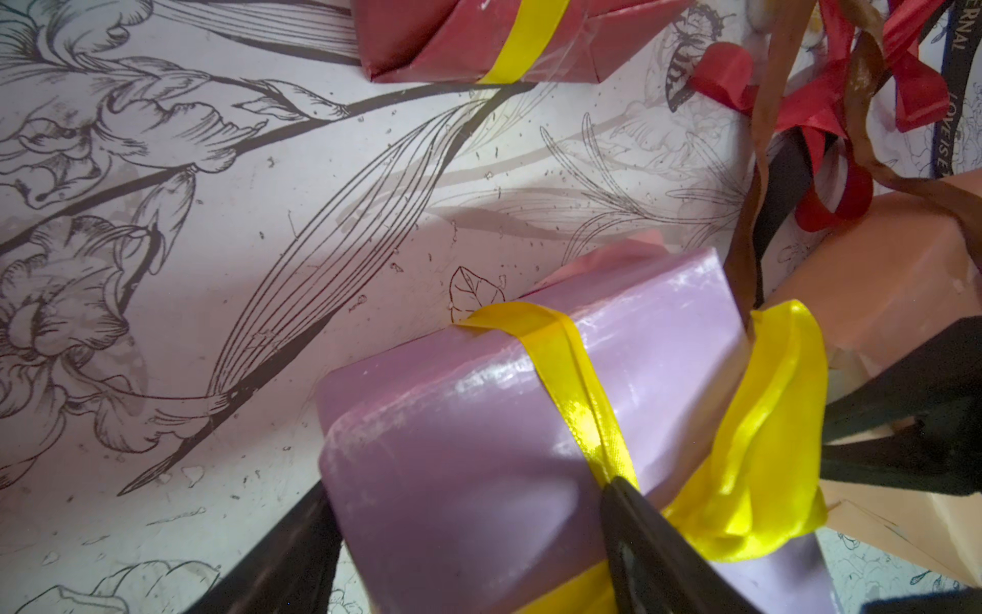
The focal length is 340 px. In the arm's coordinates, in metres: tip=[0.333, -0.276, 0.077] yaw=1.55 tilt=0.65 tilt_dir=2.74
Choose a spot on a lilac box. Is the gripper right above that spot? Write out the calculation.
Lilac box: at (462, 484)
Spot straight below the gripper: (474, 495)
Error right in the image ≈ -0.007 m
Error up in the image ≈ 0.008 m
Image right, in the arm's axes = (cos(yaw), sin(yaw)) = (cos(1.55), sin(1.55)) = (0.021, 1.000)
Image up, in the arm's axes = (-sin(yaw), cos(yaw)) = (-1.000, 0.021)
Move = error right * image right + error up * image up = -0.007 * (0.021, 1.000) + 0.008 * (-1.000, 0.021) = (-0.008, -0.007) m
Target = tip + move = (0.333, -0.276) + (-0.008, -0.007) = (0.325, -0.283) m
Length of the move = sqrt((-0.008)^2 + (-0.007)^2) = 0.011 m
Lined up (within 0.02 m)? 0.011 < 0.02, so yes
